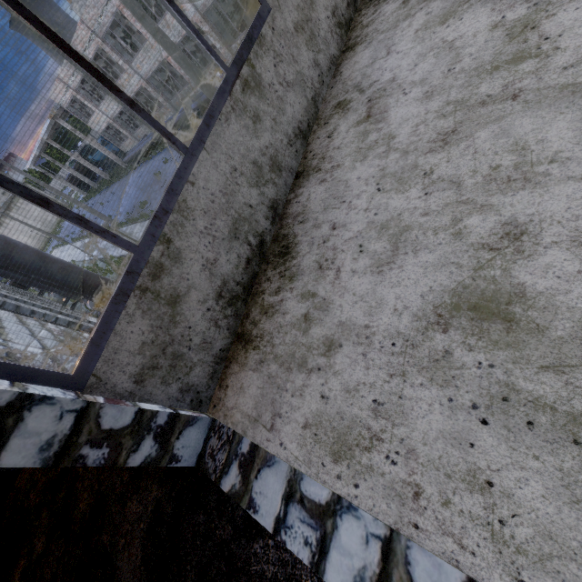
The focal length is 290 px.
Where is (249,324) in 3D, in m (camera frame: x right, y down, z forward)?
(-0.30, 0.24, 2.13)

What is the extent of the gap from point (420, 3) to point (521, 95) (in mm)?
1694

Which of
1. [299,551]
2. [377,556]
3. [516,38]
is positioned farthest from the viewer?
[516,38]

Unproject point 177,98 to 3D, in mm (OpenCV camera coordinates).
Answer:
(-9720, -16513, 24984)

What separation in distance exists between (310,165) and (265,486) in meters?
2.33

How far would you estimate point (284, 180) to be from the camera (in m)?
2.48

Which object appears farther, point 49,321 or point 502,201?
point 49,321

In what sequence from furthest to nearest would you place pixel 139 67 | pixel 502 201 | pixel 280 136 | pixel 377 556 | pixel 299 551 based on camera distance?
1. pixel 139 67
2. pixel 280 136
3. pixel 502 201
4. pixel 299 551
5. pixel 377 556

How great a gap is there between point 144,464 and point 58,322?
7336 millimetres

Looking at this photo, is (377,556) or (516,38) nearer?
(377,556)

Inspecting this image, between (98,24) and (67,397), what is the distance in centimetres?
3039

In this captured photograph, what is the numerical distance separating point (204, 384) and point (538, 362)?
1815mm

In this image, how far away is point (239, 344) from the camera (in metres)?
2.11

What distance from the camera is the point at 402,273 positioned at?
1530 millimetres

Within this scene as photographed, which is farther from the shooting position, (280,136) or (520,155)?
(280,136)

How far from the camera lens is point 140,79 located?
24.0 meters

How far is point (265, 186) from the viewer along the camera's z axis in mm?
2338

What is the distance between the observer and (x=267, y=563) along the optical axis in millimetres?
1339

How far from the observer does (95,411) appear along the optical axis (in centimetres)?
144

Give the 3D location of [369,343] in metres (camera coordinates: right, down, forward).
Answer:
(0.40, 0.27, 1.48)

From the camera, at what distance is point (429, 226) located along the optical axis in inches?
60.7

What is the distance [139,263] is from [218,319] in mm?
647

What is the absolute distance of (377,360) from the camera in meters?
1.42
